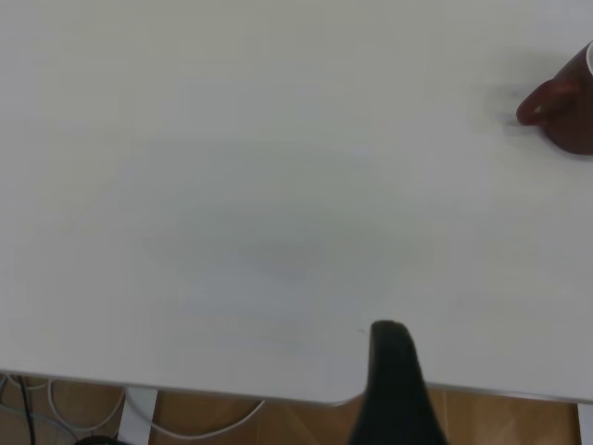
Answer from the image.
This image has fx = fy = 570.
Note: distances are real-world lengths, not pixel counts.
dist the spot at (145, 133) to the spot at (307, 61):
155 millimetres
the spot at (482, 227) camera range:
460 millimetres
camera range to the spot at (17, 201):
433 millimetres
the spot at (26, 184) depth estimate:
439 millimetres
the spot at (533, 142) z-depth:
495 millimetres
